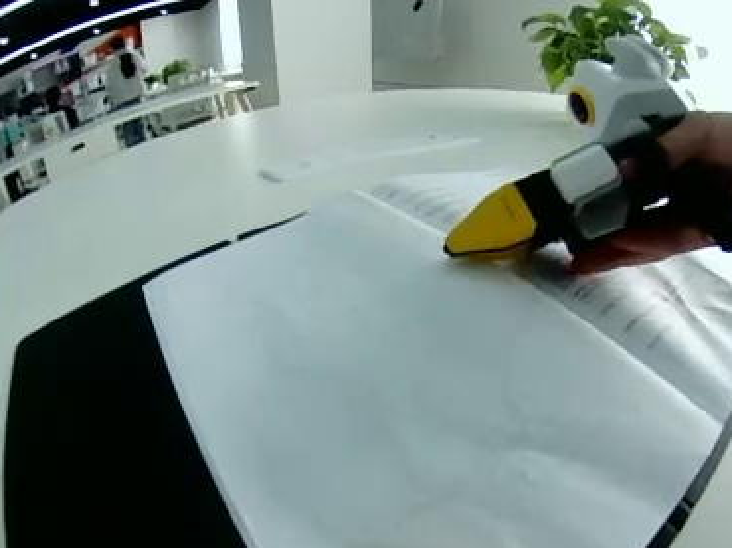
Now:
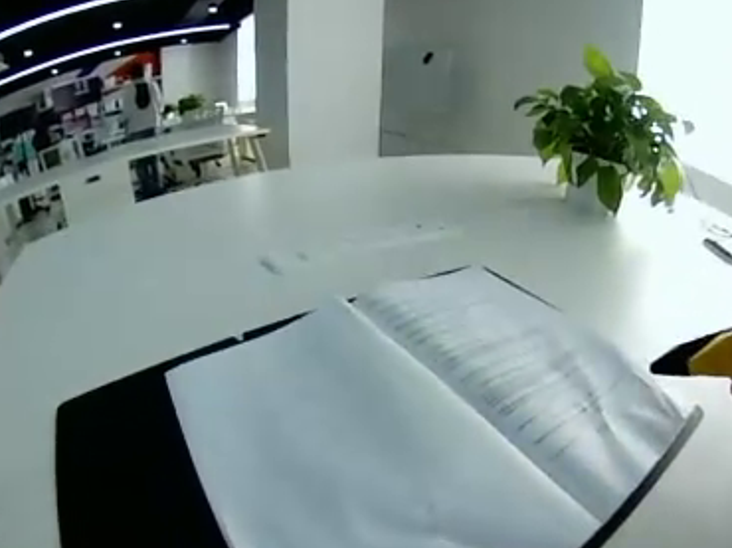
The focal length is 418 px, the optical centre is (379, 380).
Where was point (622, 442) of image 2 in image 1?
[716, 335]
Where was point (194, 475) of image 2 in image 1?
[175, 397]
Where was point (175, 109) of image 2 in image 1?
[159, 79]
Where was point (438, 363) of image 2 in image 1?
hidden
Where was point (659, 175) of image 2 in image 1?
hidden
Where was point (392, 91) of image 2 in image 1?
[382, 41]
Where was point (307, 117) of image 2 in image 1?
[296, 69]
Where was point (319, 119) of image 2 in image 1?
[309, 70]
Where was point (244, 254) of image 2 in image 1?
[238, 170]
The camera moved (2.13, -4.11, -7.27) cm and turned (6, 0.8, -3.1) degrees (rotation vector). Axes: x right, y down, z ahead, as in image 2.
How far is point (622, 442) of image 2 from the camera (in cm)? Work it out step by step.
In image 1: (716, 335)
Lens distortion: too large to triangulate
Estimated depth: about 26.3 cm
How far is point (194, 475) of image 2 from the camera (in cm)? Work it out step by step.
In image 1: (175, 397)
Lens distortion: too large to triangulate
Estimated depth: about 25.0 cm
